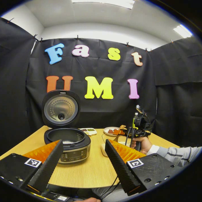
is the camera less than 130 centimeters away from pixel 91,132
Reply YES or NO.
YES.

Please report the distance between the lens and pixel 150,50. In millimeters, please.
1147 millimeters.

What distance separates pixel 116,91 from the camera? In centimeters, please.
106 centimeters.

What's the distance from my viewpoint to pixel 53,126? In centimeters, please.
44 centimeters.

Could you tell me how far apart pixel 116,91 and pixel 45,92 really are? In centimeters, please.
82 centimeters.

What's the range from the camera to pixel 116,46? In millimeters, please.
1075 millimeters.

